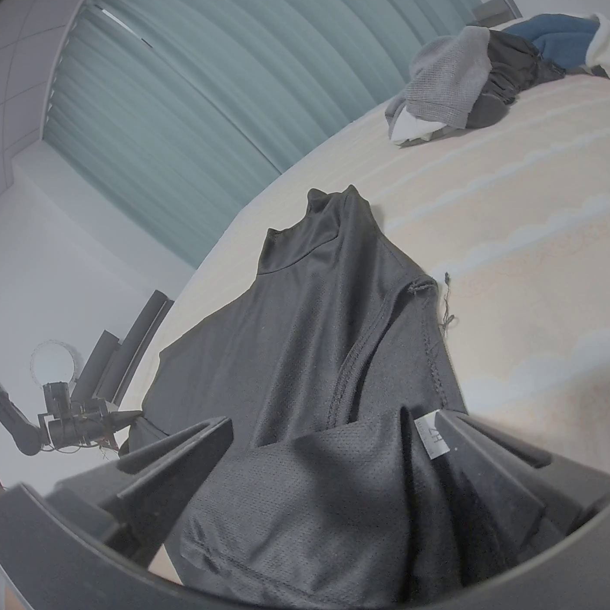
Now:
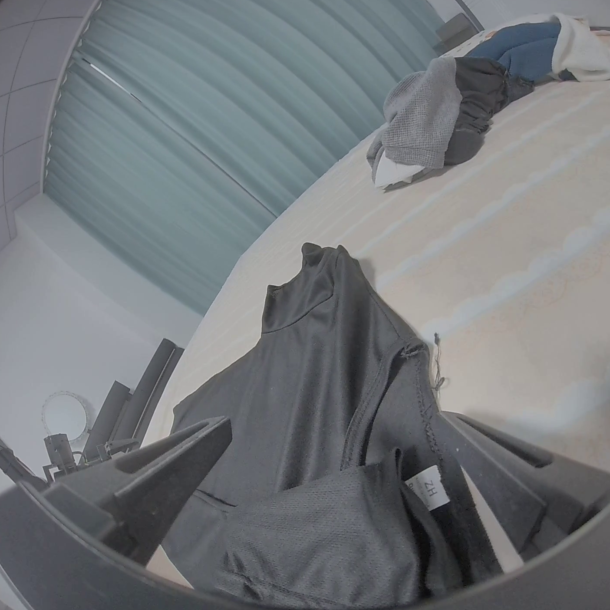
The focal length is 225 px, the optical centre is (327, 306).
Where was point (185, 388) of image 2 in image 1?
[173, 334]
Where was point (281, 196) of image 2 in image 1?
[288, 154]
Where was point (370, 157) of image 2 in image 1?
[389, 114]
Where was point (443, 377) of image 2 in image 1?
[452, 315]
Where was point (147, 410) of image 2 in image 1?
[135, 360]
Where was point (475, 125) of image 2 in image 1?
[501, 94]
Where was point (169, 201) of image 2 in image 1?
[172, 148]
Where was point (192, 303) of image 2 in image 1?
[187, 256]
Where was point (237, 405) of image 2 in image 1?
[224, 346]
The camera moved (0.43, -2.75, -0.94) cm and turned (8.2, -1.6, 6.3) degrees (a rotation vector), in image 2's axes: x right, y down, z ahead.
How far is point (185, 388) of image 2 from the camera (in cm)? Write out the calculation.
Same point in image 1: (173, 334)
Lens distortion: too large to triangulate
Depth by eye ≈ 54.5 cm
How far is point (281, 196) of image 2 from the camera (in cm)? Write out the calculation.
Same point in image 1: (288, 154)
Lens distortion: too large to triangulate
Depth by eye ≈ 145.9 cm
